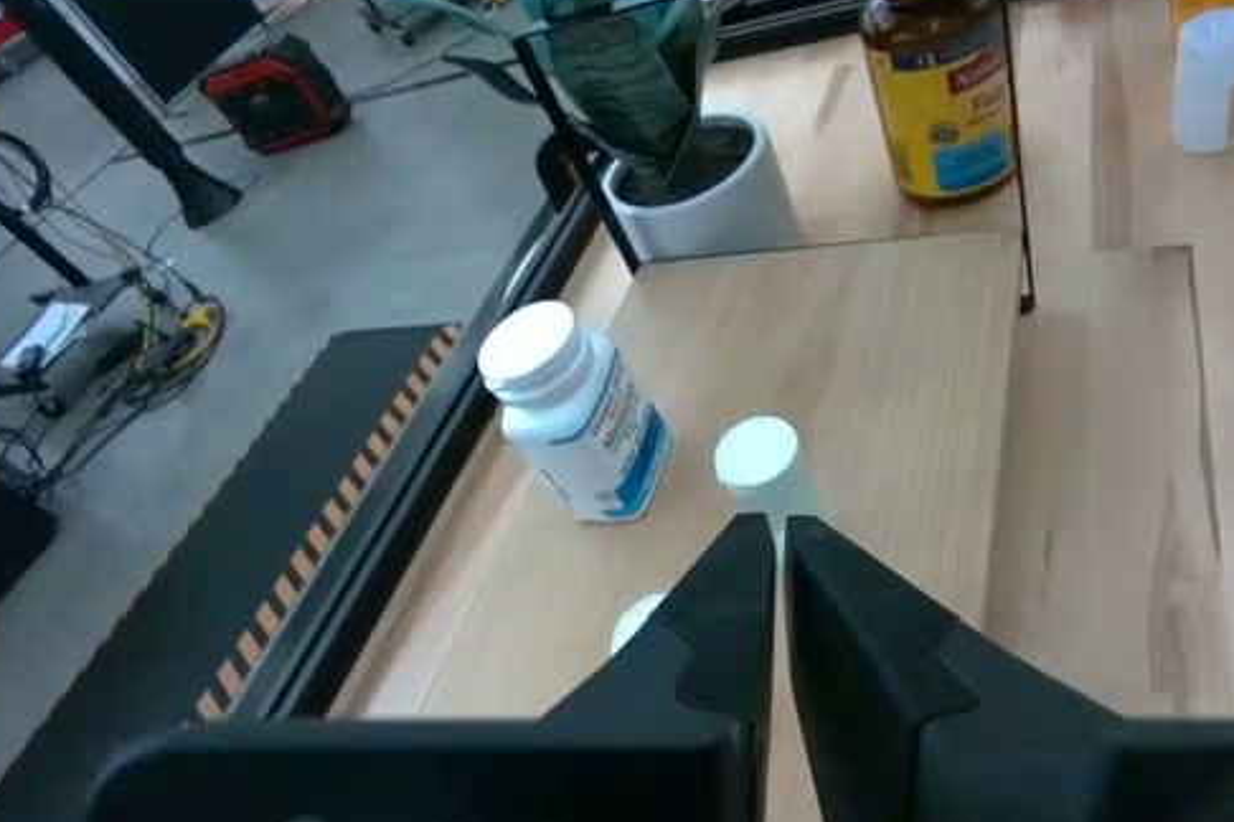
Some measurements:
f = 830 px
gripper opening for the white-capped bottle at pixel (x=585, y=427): 5.0 cm.
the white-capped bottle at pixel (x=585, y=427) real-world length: 9.3 cm.
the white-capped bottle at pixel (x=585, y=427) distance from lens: 29.8 cm.
